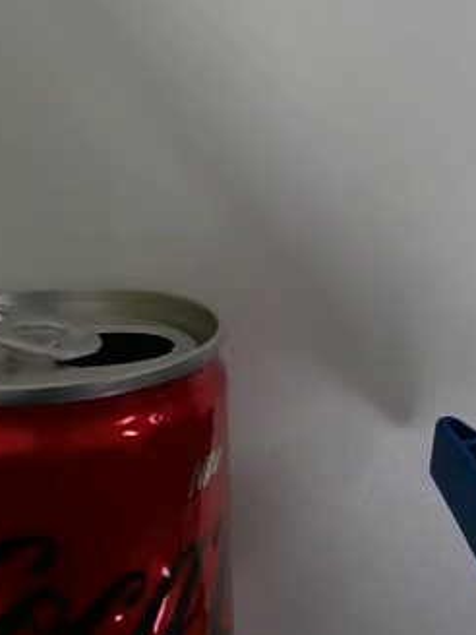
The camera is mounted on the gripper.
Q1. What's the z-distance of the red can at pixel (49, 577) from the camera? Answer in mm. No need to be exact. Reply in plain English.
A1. About 96mm.

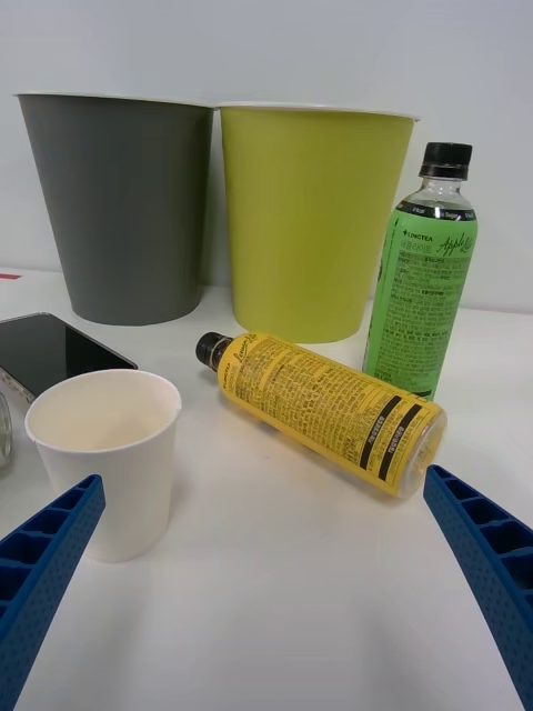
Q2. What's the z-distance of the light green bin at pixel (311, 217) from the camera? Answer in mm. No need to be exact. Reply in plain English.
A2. About 411mm.

